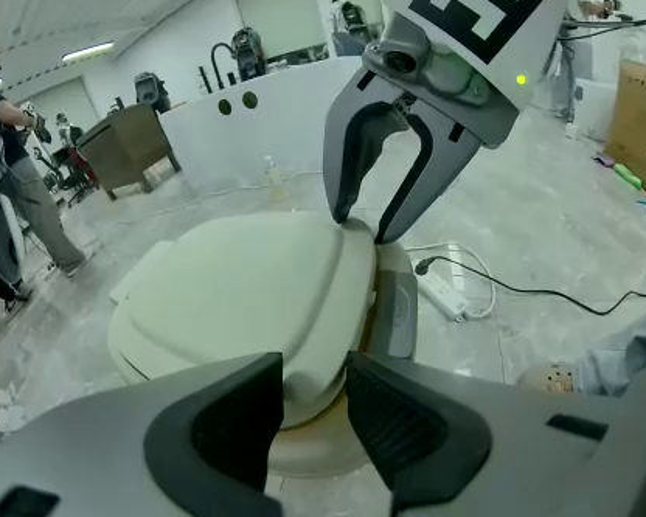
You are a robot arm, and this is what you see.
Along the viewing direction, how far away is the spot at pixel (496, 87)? Its depth is about 10.0 centimetres.
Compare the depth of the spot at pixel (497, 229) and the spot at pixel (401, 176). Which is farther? The spot at pixel (401, 176) is more distant.
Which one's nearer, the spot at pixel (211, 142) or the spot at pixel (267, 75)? That would be the spot at pixel (267, 75).
